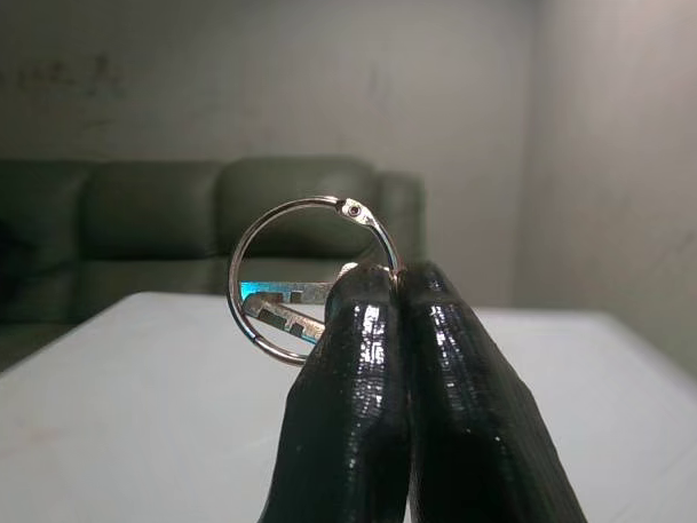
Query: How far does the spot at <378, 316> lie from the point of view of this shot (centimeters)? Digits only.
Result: 7.3
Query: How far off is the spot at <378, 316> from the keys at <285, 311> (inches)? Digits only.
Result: 1.8
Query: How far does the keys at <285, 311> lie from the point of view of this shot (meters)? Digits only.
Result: 0.114
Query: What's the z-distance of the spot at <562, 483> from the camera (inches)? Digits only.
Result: 2.5
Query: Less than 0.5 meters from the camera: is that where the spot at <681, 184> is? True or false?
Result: false
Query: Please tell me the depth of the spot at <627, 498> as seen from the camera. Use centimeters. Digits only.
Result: 34.2
